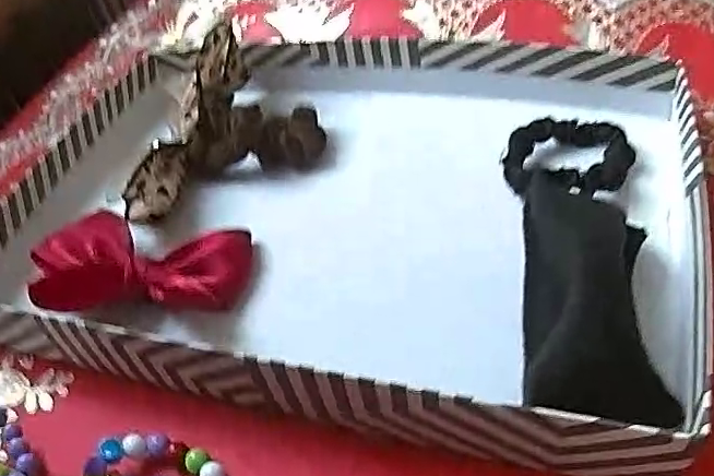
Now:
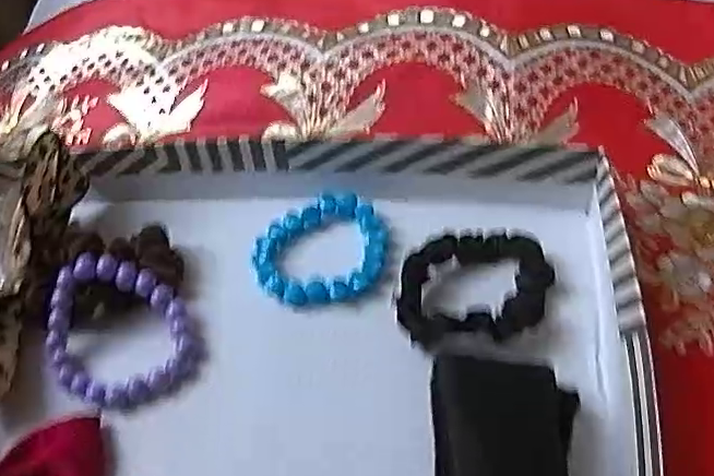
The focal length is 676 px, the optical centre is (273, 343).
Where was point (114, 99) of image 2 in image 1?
[270, 17]
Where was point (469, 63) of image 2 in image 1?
[577, 1]
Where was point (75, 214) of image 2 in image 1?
[237, 99]
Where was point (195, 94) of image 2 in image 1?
[343, 14]
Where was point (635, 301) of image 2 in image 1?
[696, 162]
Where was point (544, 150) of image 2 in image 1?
[630, 59]
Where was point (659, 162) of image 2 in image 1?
out of view
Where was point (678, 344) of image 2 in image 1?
out of view
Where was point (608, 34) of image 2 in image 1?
out of view
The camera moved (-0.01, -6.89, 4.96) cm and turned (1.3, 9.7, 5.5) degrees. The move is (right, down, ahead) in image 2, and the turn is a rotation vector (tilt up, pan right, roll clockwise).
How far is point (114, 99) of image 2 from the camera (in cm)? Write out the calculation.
In image 1: (270, 17)
Lens distortion: too large to triangulate
Depth by eye ≈ 40.4 cm
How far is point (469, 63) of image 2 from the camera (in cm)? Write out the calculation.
In image 1: (577, 1)
Lens distortion: too large to triangulate
Depth by eye ≈ 33.9 cm
